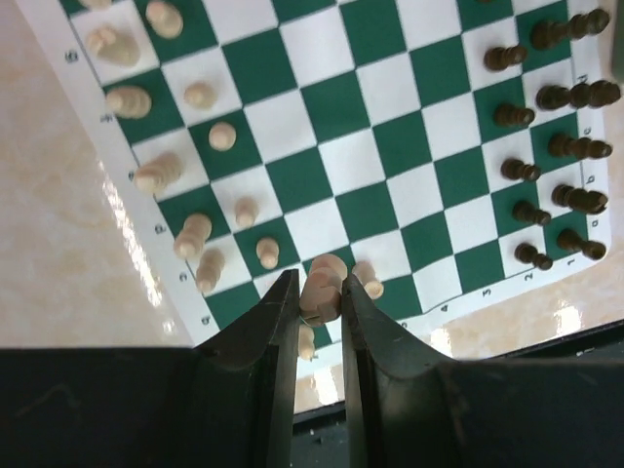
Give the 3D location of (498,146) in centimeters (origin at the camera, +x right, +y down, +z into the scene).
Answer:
(12.9, -6.2, 26.9)

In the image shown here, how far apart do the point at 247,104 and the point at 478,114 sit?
6.13 inches

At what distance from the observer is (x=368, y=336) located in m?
0.085

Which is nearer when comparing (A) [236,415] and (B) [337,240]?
(A) [236,415]

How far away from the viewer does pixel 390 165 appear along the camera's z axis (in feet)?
0.856

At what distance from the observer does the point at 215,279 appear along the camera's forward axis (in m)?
0.232

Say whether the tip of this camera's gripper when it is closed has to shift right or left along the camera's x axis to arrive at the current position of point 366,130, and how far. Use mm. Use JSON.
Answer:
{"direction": "right", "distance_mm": 31}

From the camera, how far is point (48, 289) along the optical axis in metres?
0.254

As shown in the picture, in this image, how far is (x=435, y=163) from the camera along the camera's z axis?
26.6 centimetres

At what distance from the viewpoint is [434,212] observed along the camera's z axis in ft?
0.908

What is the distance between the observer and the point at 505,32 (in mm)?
246

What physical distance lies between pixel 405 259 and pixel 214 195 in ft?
0.472

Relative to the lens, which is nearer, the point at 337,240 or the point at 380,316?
the point at 380,316

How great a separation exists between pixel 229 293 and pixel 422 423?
0.250 meters

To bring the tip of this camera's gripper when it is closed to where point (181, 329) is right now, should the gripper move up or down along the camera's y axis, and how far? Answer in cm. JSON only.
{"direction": "down", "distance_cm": 5.0}

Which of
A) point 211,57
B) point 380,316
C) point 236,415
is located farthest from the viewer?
point 211,57

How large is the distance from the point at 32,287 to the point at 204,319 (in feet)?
0.375

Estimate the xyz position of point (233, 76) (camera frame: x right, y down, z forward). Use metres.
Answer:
(-0.051, -0.096, 0.231)

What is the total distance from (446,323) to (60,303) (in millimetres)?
286

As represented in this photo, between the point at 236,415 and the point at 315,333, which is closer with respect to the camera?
the point at 236,415

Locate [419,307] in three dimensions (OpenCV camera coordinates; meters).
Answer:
(0.080, 0.057, 0.298)

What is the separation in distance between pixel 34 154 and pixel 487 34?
293 mm

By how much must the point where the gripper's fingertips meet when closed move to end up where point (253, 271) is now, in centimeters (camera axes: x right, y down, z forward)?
(-4.6, 0.7, 12.1)

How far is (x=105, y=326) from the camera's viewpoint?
26.8cm

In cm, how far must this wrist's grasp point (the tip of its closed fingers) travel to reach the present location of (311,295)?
0.7

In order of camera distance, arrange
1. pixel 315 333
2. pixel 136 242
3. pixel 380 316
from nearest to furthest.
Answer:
pixel 380 316 < pixel 136 242 < pixel 315 333

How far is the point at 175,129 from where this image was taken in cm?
23.5
